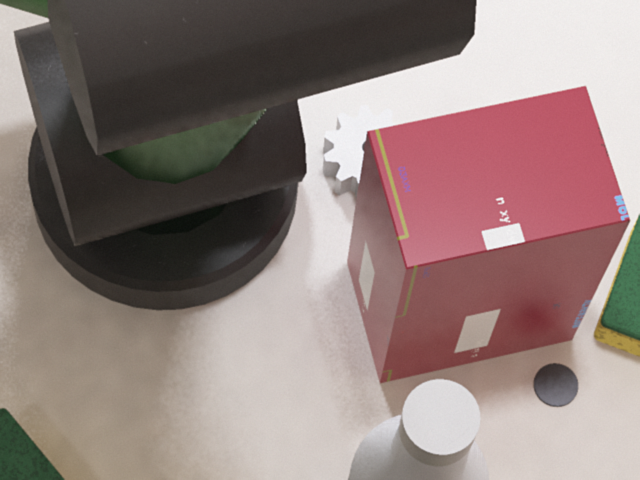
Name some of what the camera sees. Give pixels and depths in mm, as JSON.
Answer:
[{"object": "box", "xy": [482, 231], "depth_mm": 867}]

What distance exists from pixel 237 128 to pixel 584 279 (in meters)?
0.241

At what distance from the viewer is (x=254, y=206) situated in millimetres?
1004

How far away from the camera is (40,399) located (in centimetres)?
99.7

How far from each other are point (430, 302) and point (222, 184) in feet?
0.369

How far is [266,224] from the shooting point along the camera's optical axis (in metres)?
1.001

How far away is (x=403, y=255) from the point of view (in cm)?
86.1

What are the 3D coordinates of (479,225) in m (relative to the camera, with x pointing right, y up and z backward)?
(0.070, 0.006, -0.868)

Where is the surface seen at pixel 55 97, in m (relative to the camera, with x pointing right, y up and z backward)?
(-0.119, 0.064, -0.895)

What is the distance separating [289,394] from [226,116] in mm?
432

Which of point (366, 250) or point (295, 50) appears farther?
point (366, 250)

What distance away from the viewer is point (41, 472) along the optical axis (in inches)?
37.49

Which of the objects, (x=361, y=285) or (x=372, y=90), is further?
(x=372, y=90)

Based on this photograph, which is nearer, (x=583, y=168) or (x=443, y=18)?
(x=443, y=18)

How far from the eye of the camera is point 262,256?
100.5 centimetres

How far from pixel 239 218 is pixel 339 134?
7.7cm

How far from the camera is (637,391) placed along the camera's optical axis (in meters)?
1.013

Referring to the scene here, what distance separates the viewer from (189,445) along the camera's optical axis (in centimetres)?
99.2
